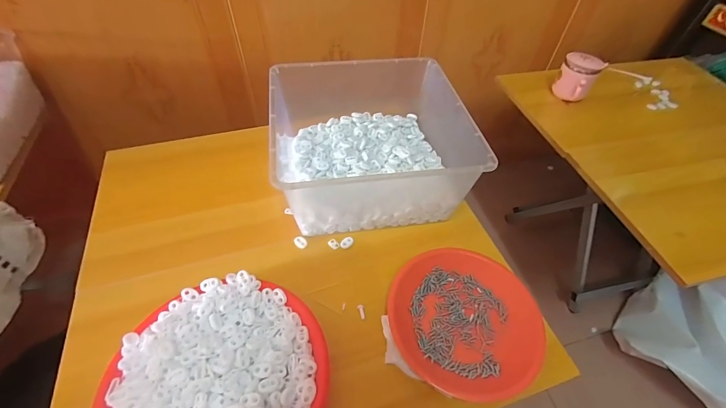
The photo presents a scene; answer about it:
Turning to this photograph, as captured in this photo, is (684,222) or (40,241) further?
(684,222)

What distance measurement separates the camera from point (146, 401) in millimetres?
342

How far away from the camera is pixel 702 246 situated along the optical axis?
783mm

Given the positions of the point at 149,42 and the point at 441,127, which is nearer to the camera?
the point at 441,127

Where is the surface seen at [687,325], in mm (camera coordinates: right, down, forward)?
(785, 294, 817)

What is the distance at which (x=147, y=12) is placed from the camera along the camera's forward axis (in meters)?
0.65

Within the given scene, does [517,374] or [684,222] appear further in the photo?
[684,222]

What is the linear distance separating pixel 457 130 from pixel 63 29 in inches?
29.37

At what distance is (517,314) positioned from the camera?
17.76 inches

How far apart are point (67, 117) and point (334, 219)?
680mm

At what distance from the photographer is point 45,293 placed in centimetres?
75.1

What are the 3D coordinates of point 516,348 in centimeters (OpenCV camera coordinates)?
(19.4, 18.1, 42.5)

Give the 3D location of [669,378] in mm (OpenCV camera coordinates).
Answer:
(746, 425, 820)

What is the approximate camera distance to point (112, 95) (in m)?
0.74

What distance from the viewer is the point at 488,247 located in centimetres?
54.5

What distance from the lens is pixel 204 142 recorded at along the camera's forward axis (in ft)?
2.19

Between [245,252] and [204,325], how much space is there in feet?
0.50

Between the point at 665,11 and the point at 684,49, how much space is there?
120mm

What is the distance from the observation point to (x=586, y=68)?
71.4 cm

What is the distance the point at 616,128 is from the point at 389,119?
1.932 ft

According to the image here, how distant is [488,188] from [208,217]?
0.91 meters

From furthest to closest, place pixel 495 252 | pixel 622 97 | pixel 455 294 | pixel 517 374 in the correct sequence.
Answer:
pixel 622 97
pixel 495 252
pixel 455 294
pixel 517 374

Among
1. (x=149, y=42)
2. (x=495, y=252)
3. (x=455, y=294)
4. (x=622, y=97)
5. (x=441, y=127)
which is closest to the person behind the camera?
(x=455, y=294)
